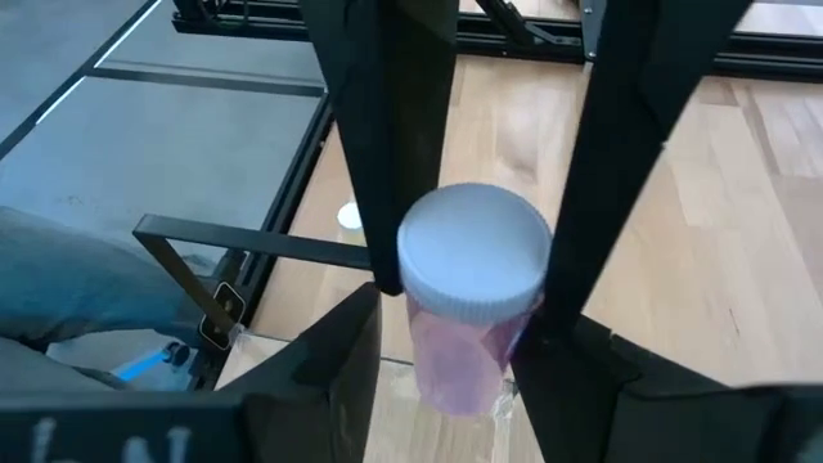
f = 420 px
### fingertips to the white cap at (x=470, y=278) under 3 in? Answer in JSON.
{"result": true}

